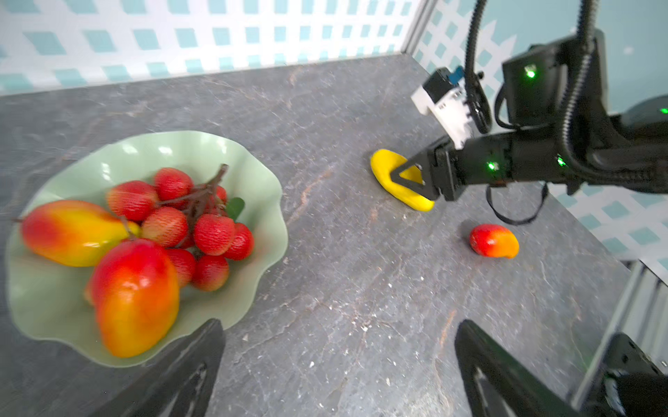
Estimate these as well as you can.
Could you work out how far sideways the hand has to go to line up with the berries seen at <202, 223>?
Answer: 13.1 centimeters to the left
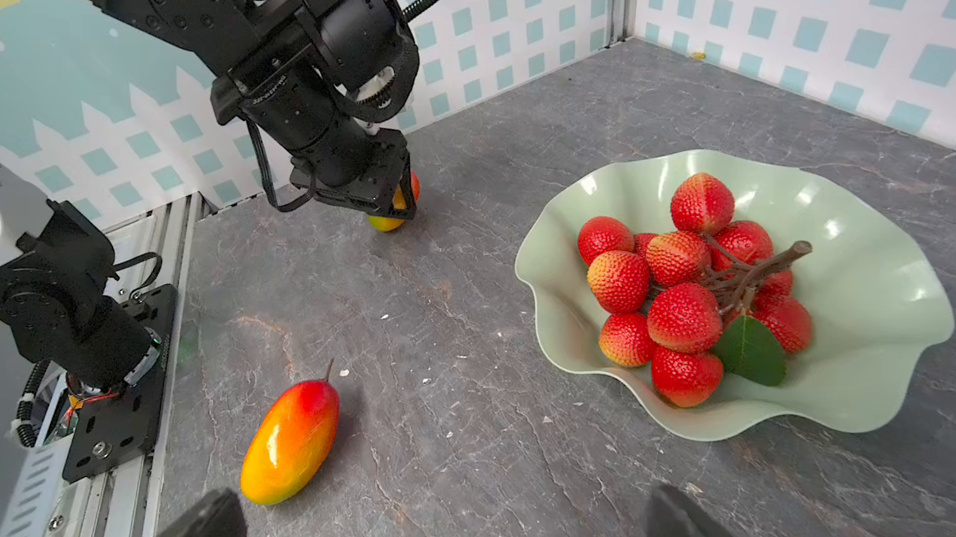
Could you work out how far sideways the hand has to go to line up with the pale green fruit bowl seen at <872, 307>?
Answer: 25.1 centimeters to the right
